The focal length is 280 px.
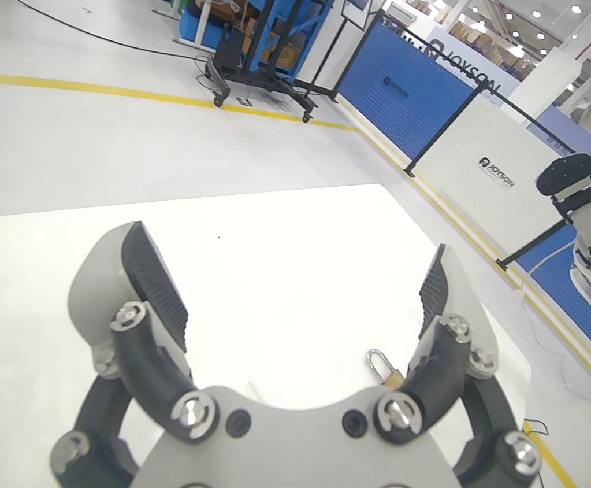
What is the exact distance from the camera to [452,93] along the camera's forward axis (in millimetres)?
2700

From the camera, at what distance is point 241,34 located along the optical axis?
1.940 m

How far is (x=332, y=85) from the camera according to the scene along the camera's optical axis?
352.3 centimetres

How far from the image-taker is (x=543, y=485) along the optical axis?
4.383 feet

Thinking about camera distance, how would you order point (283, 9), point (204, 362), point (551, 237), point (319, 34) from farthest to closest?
point (319, 34)
point (551, 237)
point (283, 9)
point (204, 362)

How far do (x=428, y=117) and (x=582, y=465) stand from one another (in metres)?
3.159

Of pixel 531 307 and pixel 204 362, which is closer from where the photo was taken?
pixel 204 362

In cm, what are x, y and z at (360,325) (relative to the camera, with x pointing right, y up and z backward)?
(9.9, -12.3, -42.0)

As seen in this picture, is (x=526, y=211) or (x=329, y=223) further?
(x=526, y=211)

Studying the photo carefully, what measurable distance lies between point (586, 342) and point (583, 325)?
0.173 m

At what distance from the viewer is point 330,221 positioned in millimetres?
539

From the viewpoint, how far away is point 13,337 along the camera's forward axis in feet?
0.708

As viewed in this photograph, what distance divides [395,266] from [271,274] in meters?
0.296

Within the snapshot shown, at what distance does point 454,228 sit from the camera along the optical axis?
2.914 metres

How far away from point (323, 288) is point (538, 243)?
313.9 cm

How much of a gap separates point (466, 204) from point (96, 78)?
336.9 cm

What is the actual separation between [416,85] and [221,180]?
2621mm

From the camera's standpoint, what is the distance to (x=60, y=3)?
1870 millimetres

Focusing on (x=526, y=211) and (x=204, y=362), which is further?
(x=526, y=211)

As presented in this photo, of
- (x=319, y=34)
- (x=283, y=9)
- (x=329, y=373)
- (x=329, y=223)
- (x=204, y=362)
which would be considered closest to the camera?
(x=204, y=362)

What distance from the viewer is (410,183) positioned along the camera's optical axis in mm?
3111

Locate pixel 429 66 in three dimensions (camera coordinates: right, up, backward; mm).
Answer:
(1433, 1899, -2777)

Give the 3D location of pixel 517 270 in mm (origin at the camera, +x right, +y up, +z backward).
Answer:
(2295, -276, -2728)
